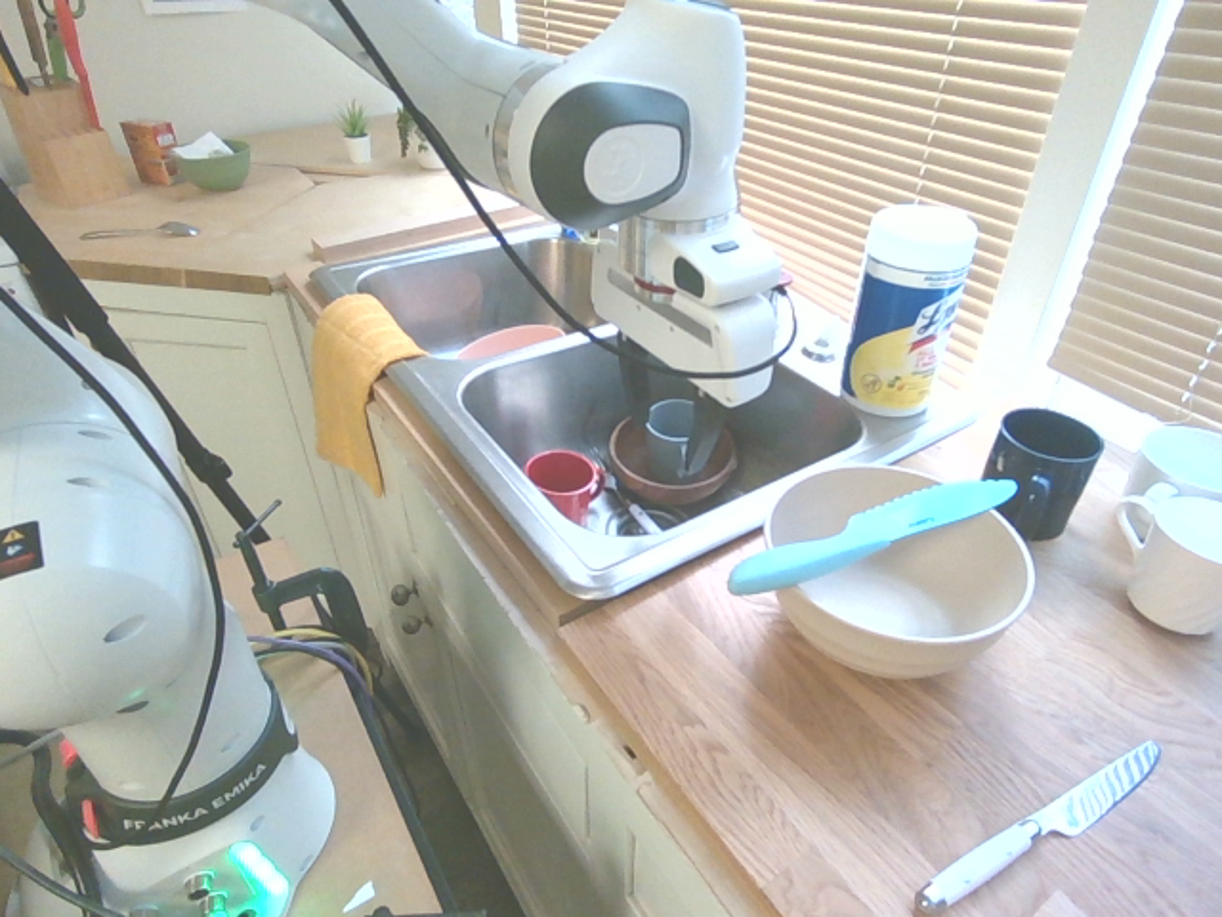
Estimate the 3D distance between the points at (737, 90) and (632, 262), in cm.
13.2
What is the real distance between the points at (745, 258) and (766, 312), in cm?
4.0
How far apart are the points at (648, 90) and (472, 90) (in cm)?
12.0
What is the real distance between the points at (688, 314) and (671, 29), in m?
0.188
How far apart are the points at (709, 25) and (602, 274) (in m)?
0.228
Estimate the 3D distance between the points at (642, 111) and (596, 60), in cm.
4.2
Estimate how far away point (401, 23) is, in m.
0.444
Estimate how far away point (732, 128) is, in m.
0.489
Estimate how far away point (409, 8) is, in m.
0.443
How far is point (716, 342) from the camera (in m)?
0.537
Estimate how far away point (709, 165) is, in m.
0.495
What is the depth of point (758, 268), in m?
0.511
